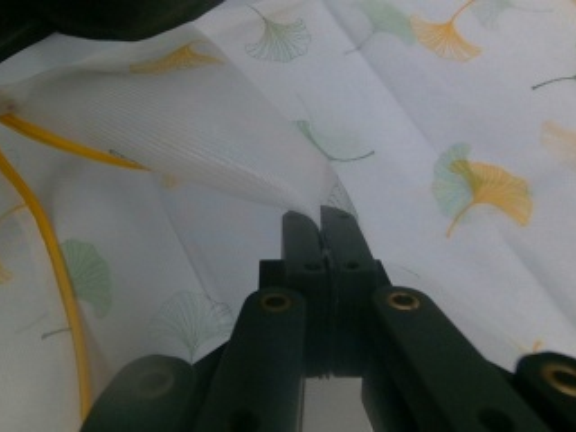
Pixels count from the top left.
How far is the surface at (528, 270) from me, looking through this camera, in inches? 9 in
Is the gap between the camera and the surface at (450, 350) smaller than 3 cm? no
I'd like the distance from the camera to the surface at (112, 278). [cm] 22 cm
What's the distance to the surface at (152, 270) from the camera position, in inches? 9 in
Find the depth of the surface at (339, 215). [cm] 12 cm
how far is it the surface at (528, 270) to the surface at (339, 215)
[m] 0.17 m
